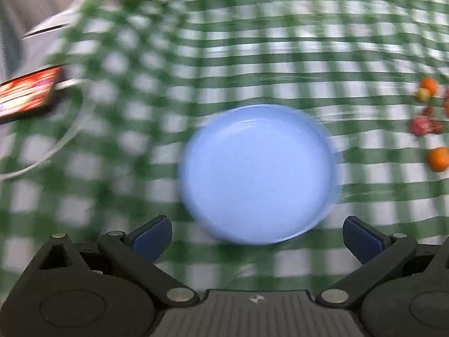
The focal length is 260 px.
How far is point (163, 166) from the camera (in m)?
0.337
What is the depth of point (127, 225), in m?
0.271
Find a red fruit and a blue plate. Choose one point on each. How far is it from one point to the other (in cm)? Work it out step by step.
Red fruit: at (421, 126), depth ~ 35.3 cm
Blue plate: at (260, 180), depth ~ 33.3 cm
Difference across the image ~ 26.3 cm
Depth difference = 35.3 - 33.3 = 2.0 cm
Straight-line distance = sqrt(difference across the image**2 + depth difference**2) = sqrt(26.3**2 + 2.0**2) = 26.4 cm
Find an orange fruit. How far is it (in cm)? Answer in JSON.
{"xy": [440, 158], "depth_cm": 31.6}
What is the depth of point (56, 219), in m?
0.184
